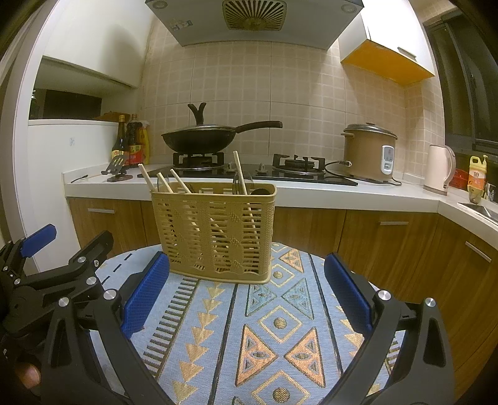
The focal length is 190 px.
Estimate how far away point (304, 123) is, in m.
0.961
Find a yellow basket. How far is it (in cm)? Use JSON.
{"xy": [215, 234], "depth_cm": 26.3}
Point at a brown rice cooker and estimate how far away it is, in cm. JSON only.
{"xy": [369, 145], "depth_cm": 66.0}
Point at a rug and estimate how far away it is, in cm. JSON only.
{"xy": [280, 340], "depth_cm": 18.0}
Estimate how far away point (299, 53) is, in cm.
83.6
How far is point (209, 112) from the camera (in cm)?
96.1
